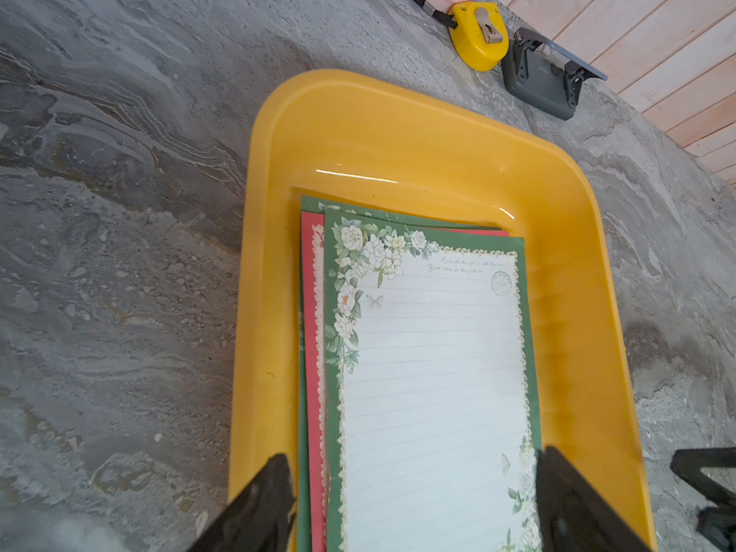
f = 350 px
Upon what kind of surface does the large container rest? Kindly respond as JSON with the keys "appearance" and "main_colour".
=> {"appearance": "marble-patterned", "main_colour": "grey"}
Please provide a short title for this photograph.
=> Floral Stationery in a Tray
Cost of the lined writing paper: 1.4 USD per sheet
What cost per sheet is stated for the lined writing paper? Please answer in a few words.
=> 1.4 USD per sheet
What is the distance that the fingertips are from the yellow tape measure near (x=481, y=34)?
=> approx. 333mm
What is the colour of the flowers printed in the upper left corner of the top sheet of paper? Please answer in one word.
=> White
